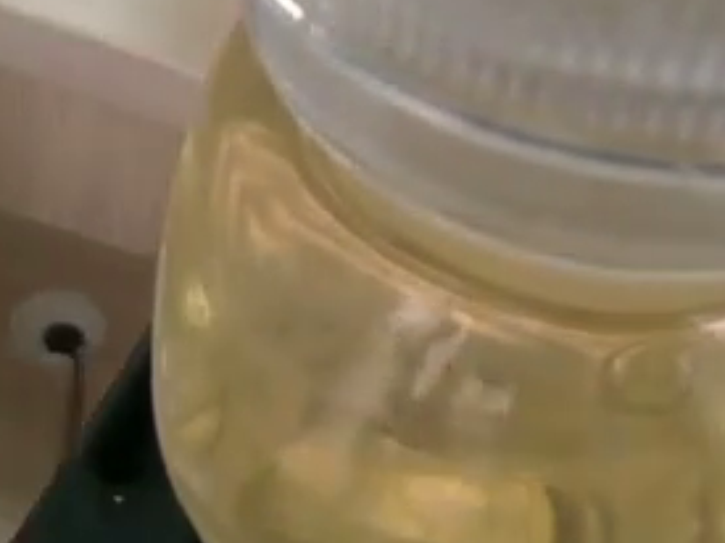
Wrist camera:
Query: Could you estimate how far the spot at (130, 156) is from the camera?
Result: around 56 centimetres
Query: Does the spot at (85, 370) lie beyond 80 centimetres of the camera? Write 1 for yes and 0 for no.
Result: 0
Query: Give me the direct distance from the spot at (35, 296) to the spot at (130, 156).
Result: around 11 centimetres
Query: Guess how far the spot at (112, 222) is from the lens.
Result: around 60 centimetres
